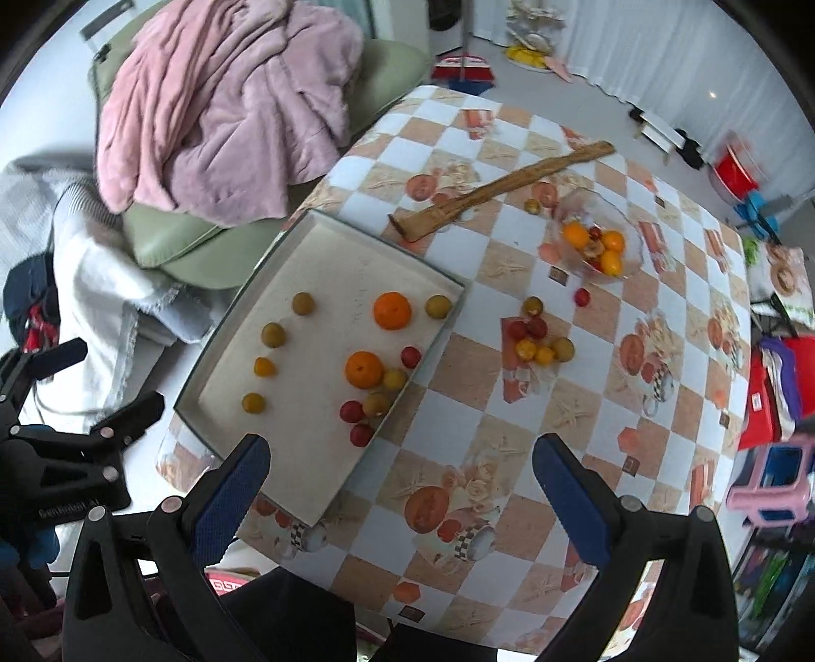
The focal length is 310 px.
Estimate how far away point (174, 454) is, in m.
0.308
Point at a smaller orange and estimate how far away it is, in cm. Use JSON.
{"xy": [612, 240], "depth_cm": 31.0}
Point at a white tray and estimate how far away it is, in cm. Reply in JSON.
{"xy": [326, 258], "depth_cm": 35.4}
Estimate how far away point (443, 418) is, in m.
0.311
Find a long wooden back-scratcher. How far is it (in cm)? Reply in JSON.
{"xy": [426, 221], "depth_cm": 36.2}
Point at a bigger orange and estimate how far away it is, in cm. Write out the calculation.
Location: (391, 309)
Edges: (373, 311), (411, 311)
Apparent size = 411 − 373 = 38 px
Real size ≈ 3.8 cm
Depth = focal length × real size ÷ apparent size = 310 × 3.8 ÷ 38 = 31.0 cm
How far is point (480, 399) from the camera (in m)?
0.313
